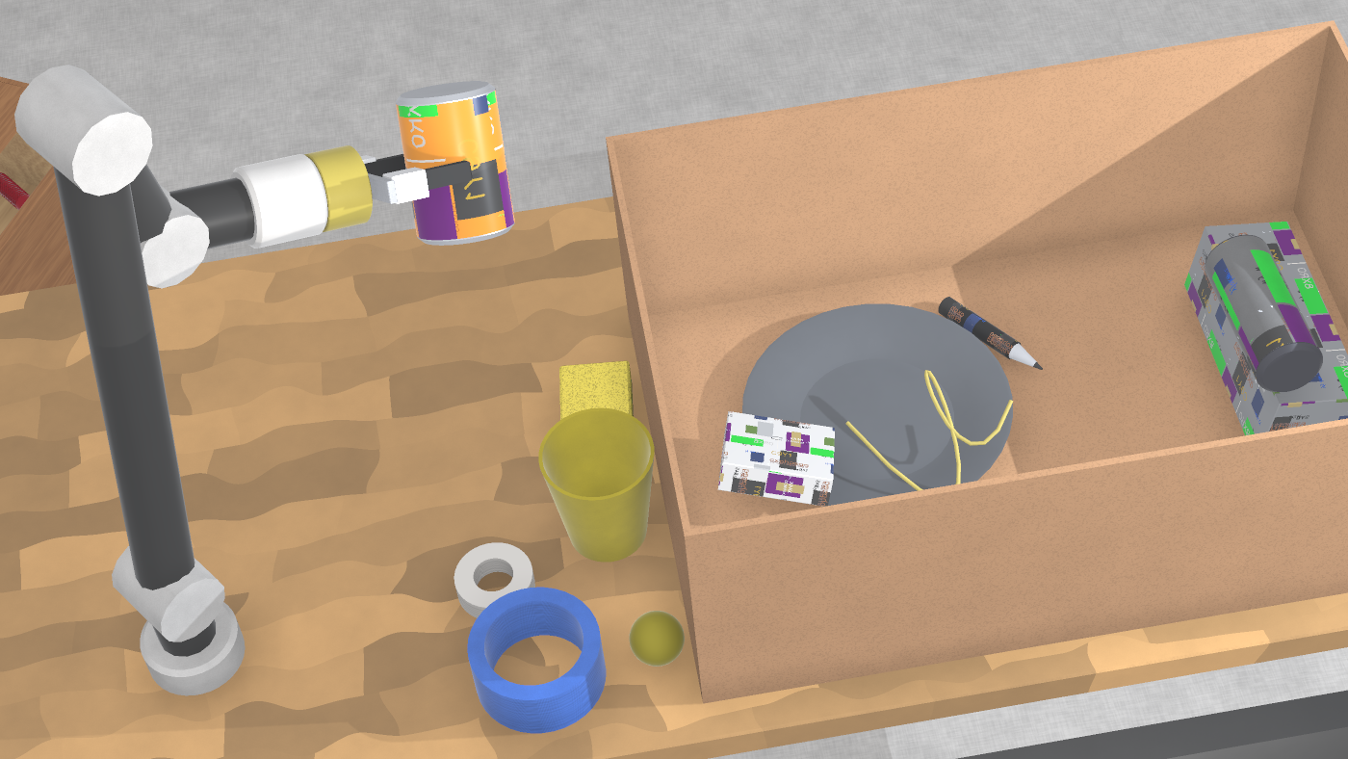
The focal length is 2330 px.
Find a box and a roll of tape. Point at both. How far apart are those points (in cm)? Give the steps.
Box: at (777, 458), depth ≈ 184.6 cm
Roll of tape: at (521, 624), depth ≈ 181.4 cm
Offset across the image ≈ 23.8 cm
Depth offset = 184.6 − 181.4 = 3.2 cm
Total distance = √(offset across the image² + depth offset²) = √(23.8² + 3.2²) = 24.0 cm
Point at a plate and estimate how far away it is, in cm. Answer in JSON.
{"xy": [886, 396], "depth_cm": 195.0}
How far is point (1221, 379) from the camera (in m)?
1.942
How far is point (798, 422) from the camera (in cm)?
189.7
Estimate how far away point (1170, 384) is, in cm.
194.3
